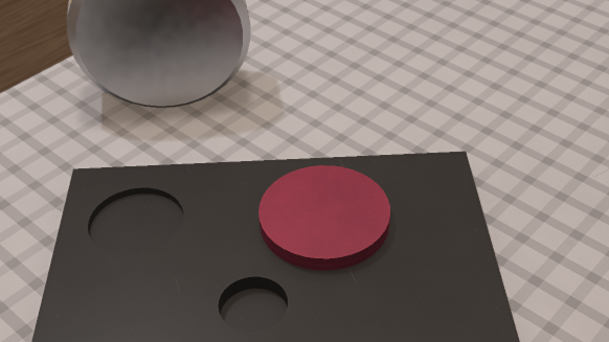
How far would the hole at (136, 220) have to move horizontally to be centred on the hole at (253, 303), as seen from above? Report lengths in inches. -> About 2.7 inches
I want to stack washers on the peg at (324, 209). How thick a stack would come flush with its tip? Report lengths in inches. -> About 0.3 inches
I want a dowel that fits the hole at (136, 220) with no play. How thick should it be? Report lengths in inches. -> About 1.6 inches
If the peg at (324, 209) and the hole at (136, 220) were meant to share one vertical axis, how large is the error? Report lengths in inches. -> About 3.1 inches
